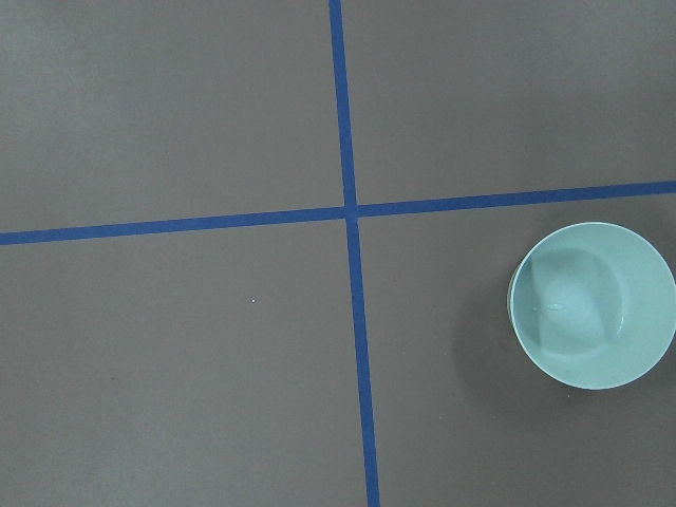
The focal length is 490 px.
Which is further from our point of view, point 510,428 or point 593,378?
point 510,428

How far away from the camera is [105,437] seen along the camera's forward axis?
410 millimetres

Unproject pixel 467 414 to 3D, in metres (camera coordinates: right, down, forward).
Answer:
(0.106, 0.130, 0.402)

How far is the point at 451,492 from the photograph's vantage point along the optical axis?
401 mm

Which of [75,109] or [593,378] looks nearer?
[593,378]

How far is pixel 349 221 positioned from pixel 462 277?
104mm

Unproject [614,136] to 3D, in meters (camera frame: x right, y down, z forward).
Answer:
(0.227, -0.098, 0.402)

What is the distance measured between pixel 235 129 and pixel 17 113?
18.9cm

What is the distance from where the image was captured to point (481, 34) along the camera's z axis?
406mm

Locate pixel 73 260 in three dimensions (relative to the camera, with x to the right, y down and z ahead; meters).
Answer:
(-0.223, 0.004, 0.414)

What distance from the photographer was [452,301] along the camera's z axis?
1.325 ft

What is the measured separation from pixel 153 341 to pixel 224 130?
0.613ft

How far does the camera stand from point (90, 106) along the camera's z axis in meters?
0.41

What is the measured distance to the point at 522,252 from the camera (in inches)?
15.88

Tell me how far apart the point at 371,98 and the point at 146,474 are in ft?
1.20

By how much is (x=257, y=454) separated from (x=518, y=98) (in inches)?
14.37

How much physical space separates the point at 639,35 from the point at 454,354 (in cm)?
30.4

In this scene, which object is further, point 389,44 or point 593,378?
point 389,44

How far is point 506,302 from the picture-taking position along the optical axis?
1.320 ft

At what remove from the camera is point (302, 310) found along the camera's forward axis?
1.336 ft

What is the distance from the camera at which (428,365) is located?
15.89 inches
